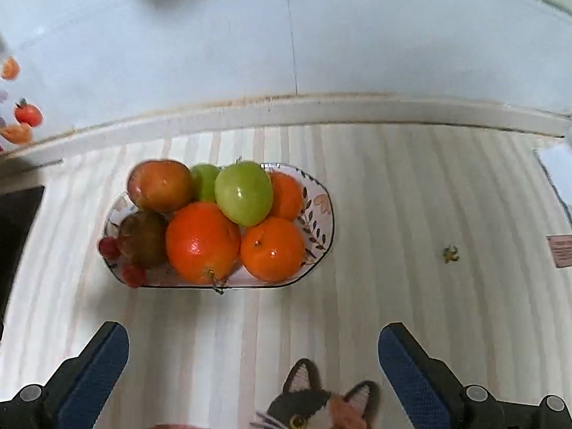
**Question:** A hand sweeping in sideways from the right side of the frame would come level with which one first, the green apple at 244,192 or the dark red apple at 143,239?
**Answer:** The green apple

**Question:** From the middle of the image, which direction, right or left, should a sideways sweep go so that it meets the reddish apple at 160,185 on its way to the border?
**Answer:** Left

